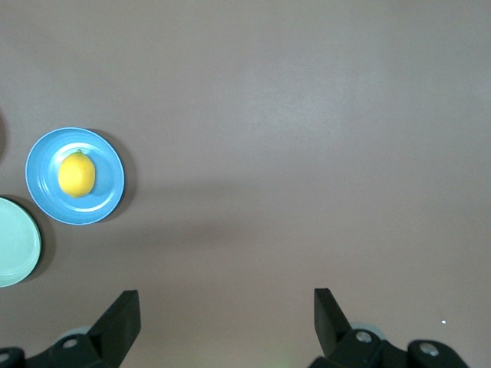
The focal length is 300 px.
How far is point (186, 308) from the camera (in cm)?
65.7
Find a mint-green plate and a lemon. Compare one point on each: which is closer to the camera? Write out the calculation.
Mint-green plate: at (19, 231), depth: about 62.2 cm
Lemon: at (77, 170), depth: about 55.7 cm
Compare the depths: 55.7 < 62.2
Closer to the camera: lemon
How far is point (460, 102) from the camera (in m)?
0.591
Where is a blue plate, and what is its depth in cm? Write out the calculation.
Location: (89, 208)
Opposite edges: (38, 139), (110, 212)
Span in pixels = sqrt((110 - 38)^2 + (212 - 139)^2) = 103 px
True span: about 19.9 cm
Distance from the camera = focal length * true span / span in pixels = 300 * 19.9 / 103 = 58.0 cm
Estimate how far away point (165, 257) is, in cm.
64.0
